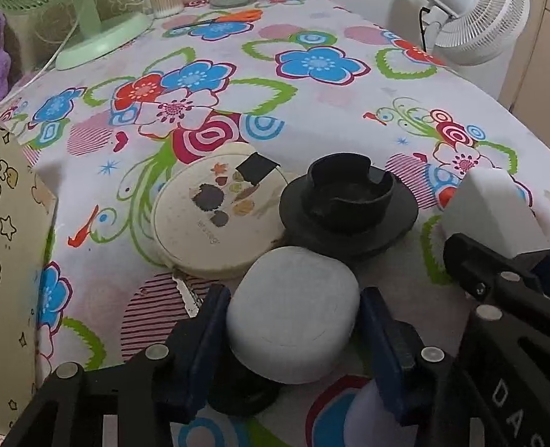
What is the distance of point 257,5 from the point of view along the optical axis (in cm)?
39.1

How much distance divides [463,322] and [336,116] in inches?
5.89

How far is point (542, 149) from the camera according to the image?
170mm

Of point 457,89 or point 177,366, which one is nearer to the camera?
point 177,366

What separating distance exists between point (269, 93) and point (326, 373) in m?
0.20

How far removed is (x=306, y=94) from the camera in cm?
21.8

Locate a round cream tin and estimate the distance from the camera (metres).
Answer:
(214,217), 0.148 metres

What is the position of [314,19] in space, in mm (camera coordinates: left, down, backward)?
(-46, -254, -331)

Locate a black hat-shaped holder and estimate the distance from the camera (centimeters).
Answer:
(347,205), 11.1 centimeters

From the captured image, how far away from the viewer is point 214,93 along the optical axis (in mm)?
233

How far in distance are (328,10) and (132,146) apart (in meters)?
0.33

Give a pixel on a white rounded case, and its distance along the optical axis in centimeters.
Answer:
(294,312), 10.2 centimeters

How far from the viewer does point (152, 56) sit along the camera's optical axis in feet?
1.01

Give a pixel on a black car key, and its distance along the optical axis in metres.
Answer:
[236,396], 0.104 metres

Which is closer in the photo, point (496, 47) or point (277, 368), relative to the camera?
point (277, 368)

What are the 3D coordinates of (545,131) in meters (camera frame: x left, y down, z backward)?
(-0.981, -0.327, -0.794)

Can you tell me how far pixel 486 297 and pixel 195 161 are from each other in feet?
0.51

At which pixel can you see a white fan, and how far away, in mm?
[466, 3], 436 mm

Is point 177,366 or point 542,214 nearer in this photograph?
point 177,366

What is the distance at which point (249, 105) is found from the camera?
216mm

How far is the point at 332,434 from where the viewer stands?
0.312 feet

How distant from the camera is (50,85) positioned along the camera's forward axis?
0.32 m

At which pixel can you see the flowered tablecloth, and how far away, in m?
[314, 99], 0.213 m
